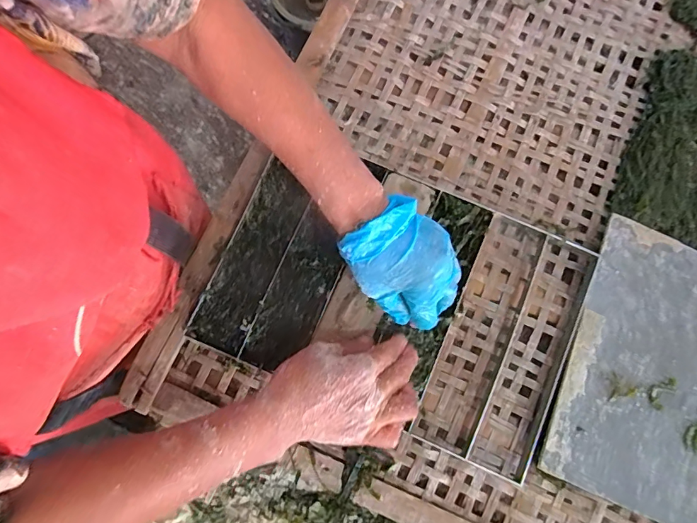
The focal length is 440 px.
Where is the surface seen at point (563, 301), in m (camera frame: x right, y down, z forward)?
(0.232, 0.043, 0.475)

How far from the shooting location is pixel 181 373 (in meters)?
0.456

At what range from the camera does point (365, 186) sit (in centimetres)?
35.2

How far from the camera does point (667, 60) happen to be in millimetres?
536

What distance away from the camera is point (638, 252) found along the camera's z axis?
468 millimetres

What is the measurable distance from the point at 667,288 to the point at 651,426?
0.469 ft

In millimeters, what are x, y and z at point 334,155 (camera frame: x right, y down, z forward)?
(-11, -83, 345)

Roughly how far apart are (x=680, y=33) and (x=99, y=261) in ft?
2.284

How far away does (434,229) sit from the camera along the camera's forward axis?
1.246 feet

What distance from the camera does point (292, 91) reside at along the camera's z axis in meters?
0.335

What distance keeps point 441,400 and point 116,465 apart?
296mm

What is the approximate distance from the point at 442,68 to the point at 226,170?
933 mm

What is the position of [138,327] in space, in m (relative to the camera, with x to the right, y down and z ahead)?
(-0.188, 0.060, 0.395)

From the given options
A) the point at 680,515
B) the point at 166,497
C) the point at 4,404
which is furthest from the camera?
the point at 680,515

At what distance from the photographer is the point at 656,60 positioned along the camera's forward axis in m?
0.542

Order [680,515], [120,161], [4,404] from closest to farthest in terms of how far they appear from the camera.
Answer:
[4,404], [120,161], [680,515]

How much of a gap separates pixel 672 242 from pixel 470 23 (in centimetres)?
35.0

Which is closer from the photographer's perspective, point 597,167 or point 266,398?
point 266,398

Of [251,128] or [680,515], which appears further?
[680,515]

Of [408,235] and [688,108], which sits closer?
[408,235]

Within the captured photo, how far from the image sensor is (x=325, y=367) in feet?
1.188

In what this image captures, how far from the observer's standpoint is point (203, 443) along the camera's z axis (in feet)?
1.061

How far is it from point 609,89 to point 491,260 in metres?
0.274
